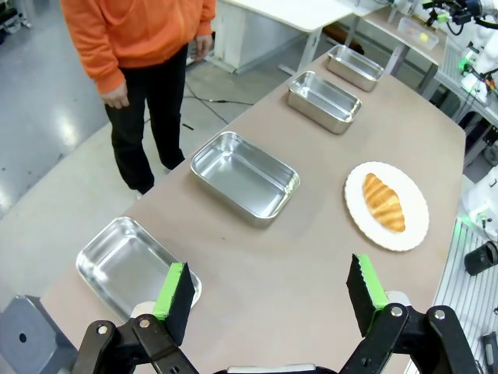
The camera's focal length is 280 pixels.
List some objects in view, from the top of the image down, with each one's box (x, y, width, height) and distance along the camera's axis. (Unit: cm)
clear plastic container: [398, 17, 41, 33]; 125.3 cm
rectangular metal tray: [327, 44, 57, 48]; 86.2 cm
rectangular metal tray: [288, 71, 73, 64]; 73.3 cm
rectangular metal tray: [191, 132, 109, 95]; 55.7 cm
white plate: [345, 162, 84, 89]; 58.5 cm
croissant: [363, 173, 42, 59]; 53.6 cm
rectangular metal tray: [76, 217, 126, 103]; 43.3 cm
black cup: [465, 241, 33, 35]; 57.6 cm

